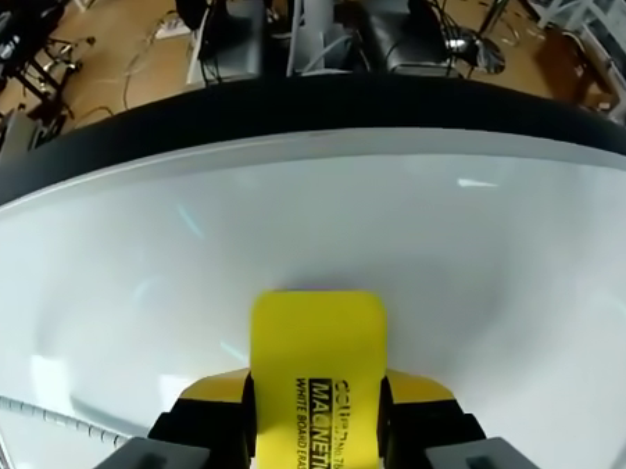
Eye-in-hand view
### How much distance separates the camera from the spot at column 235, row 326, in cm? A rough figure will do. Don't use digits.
thirteen centimetres

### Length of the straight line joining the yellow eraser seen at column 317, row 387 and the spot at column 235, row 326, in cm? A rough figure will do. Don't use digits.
five centimetres

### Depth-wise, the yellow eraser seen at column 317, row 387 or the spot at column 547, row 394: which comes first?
the yellow eraser seen at column 317, row 387

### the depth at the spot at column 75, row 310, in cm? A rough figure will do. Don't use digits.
thirteen centimetres

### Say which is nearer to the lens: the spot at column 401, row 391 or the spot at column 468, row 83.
the spot at column 401, row 391

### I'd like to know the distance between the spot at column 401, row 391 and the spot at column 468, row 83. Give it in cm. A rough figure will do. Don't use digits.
eighteen centimetres

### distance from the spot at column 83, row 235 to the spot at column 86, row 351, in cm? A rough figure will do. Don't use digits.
seven centimetres

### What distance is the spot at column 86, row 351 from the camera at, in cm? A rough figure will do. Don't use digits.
twelve centimetres

